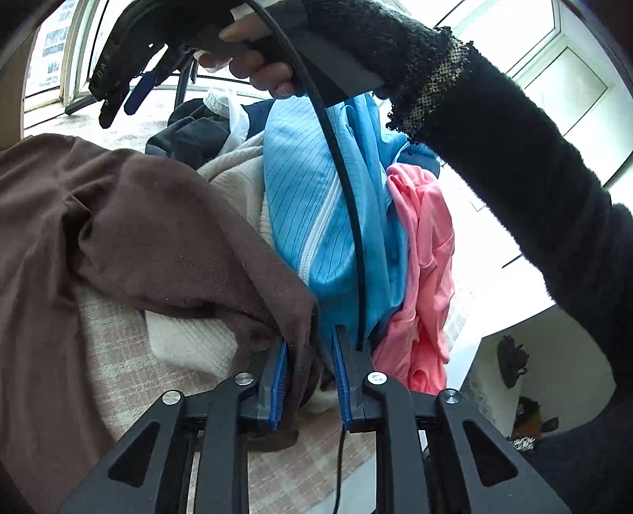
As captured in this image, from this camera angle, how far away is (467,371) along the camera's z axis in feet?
1.171

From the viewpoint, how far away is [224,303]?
0.118m

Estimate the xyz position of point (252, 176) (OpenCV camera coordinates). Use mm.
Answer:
(-38, -57, 145)

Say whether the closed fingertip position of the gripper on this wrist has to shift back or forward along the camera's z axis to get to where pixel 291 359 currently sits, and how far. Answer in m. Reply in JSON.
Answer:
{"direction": "back", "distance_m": 0.031}

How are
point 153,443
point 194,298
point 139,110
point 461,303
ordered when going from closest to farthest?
point 153,443
point 194,298
point 139,110
point 461,303

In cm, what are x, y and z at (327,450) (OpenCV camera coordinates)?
(1.4, 16.6, 17.8)

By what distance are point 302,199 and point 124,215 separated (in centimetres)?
12.1

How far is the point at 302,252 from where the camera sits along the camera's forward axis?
128mm

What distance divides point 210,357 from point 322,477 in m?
0.156

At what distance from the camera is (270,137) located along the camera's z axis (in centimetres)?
15.0

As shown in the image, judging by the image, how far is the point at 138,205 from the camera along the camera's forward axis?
12.6cm

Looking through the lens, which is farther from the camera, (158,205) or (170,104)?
(170,104)

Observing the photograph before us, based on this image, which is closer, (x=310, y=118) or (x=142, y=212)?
(x=142, y=212)

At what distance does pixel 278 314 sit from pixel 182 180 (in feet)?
0.316

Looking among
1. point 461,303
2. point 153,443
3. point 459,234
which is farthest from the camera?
point 459,234

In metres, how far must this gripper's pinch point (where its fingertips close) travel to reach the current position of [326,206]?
0.069

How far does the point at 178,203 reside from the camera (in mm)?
124

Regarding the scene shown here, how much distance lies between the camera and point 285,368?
90 mm

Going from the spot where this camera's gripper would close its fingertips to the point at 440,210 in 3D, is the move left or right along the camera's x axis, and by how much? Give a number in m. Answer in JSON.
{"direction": "right", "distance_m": 0.126}

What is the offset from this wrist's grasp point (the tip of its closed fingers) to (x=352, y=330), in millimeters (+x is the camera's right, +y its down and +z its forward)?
(25, 3, 11)

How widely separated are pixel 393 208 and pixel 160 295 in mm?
180

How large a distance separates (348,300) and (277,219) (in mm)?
60

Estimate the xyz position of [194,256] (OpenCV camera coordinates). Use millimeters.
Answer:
(-63, -6, 122)

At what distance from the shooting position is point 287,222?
0.135 metres

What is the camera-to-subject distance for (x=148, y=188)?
0.127m

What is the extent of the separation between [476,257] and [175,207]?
868 mm
